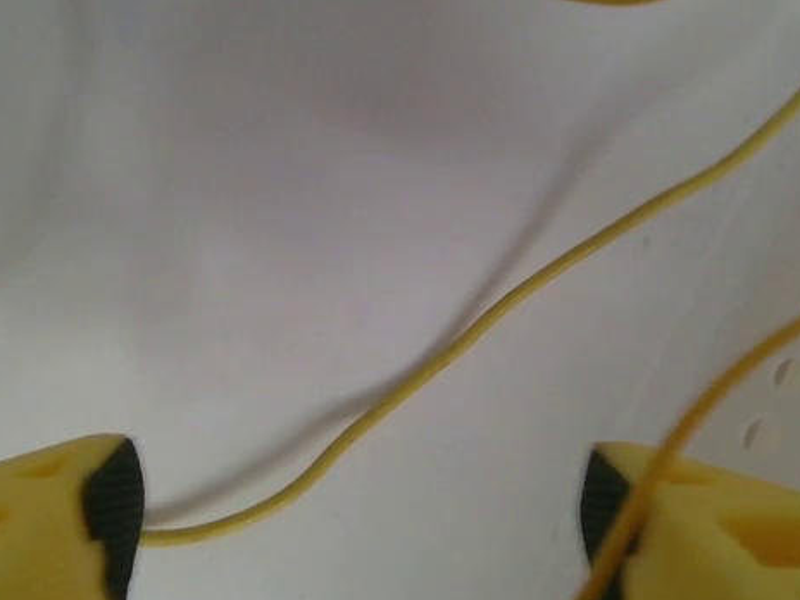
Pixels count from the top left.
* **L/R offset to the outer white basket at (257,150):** left: 0.02 m
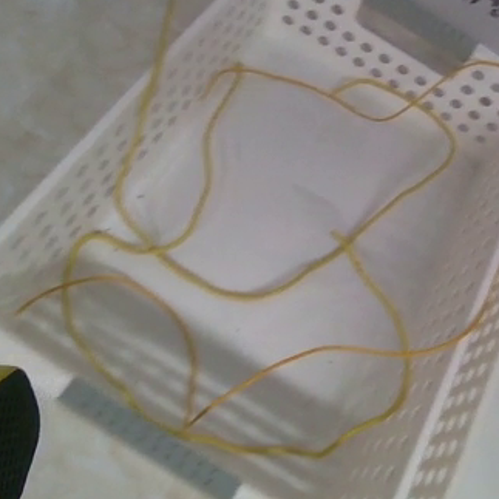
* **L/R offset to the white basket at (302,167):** left: 0.02 m
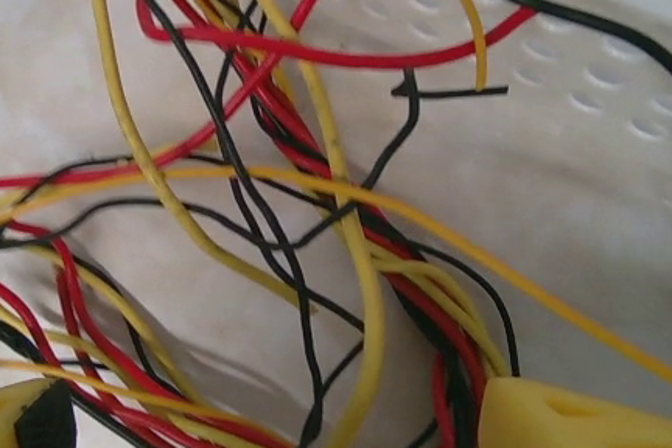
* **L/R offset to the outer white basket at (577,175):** right: 0.08 m
